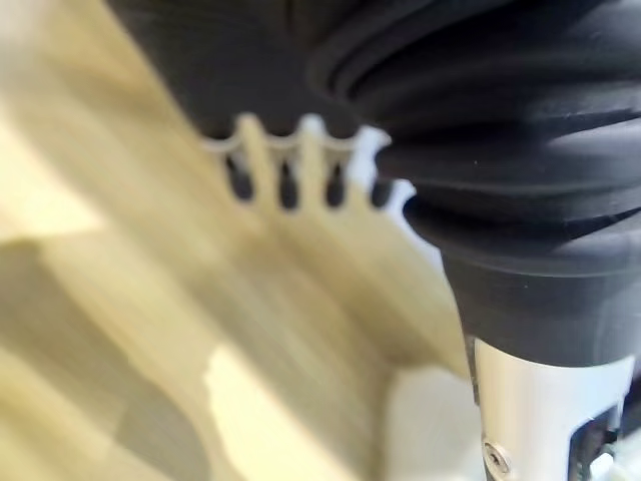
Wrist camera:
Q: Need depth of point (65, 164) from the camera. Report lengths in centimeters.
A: 17.4cm
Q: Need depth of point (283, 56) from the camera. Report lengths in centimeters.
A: 7.6cm
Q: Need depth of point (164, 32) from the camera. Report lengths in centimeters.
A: 7.2cm
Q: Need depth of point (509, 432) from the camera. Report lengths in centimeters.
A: 9.9cm
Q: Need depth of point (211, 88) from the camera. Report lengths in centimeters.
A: 8.8cm
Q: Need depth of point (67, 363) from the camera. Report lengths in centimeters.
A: 15.1cm
